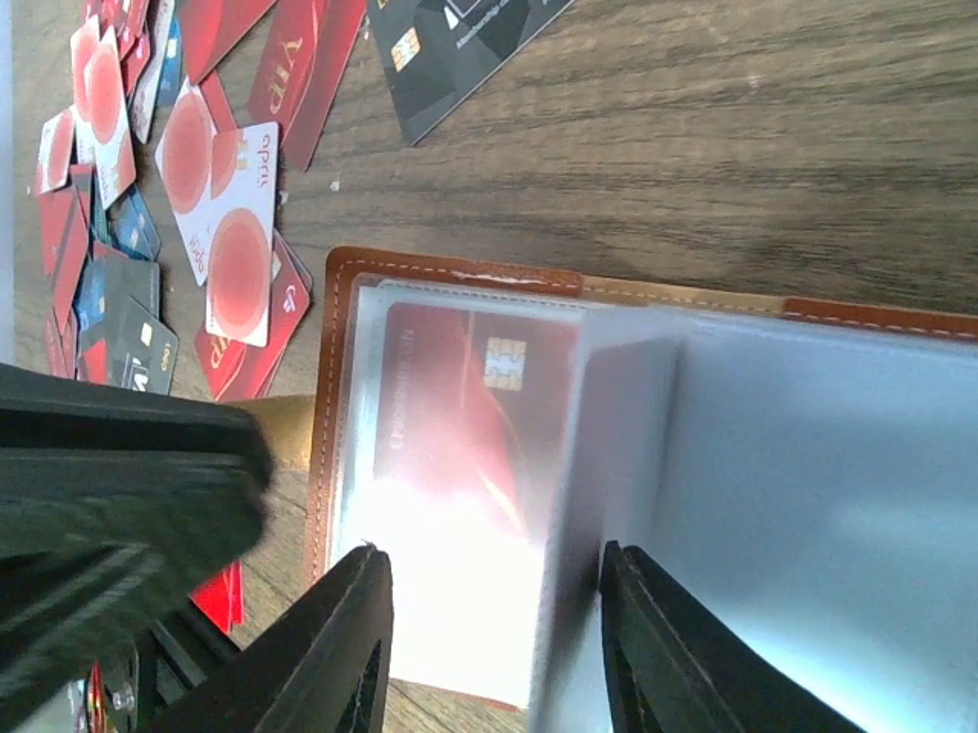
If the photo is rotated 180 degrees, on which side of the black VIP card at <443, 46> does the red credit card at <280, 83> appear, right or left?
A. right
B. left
A.
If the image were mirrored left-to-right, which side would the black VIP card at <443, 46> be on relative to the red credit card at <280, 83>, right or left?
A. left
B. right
A.
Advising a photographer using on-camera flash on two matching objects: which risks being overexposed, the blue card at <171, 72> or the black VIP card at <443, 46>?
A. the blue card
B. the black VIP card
B.
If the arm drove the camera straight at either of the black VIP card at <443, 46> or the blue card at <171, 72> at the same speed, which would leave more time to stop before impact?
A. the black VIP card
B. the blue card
B.
